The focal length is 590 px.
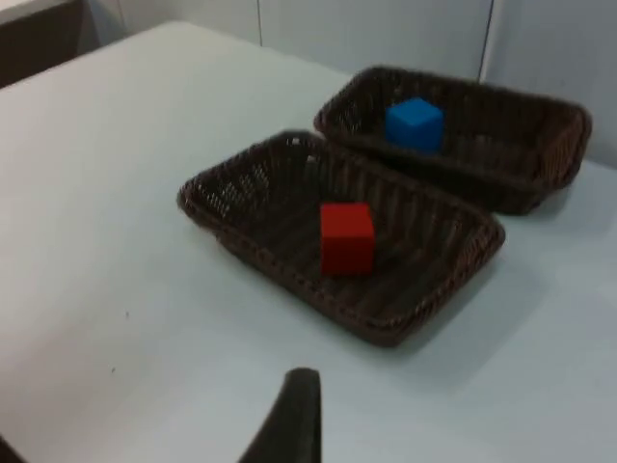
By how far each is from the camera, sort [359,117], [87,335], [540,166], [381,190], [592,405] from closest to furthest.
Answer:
[592,405] < [87,335] < [381,190] < [540,166] < [359,117]

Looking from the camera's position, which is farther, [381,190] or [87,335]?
[381,190]

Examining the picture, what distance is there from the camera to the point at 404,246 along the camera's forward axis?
23.78 inches

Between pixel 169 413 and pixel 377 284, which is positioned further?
pixel 377 284

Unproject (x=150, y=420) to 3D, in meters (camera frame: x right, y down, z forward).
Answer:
(-0.125, 0.138, 0.473)

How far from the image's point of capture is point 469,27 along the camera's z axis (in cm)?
77.2

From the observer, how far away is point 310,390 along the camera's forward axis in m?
0.103

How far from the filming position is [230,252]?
0.605m

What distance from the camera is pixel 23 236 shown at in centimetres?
65.0

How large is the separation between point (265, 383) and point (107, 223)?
29.1cm

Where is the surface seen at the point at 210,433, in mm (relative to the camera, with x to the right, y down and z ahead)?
(-75, 145, 462)

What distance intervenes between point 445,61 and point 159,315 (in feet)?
1.743

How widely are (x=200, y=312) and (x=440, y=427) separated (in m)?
0.241

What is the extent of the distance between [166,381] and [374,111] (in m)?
0.463

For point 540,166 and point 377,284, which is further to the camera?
point 540,166

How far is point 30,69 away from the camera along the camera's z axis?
1303 mm

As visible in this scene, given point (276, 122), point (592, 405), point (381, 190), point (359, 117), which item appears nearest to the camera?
point (592, 405)

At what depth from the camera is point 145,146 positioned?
31.01 inches

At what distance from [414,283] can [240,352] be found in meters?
0.177

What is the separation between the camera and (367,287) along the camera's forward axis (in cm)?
55.9

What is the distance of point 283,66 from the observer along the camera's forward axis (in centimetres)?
97.0

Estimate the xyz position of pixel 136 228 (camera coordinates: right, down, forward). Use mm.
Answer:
(-191, -22, 658)

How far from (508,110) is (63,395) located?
588mm
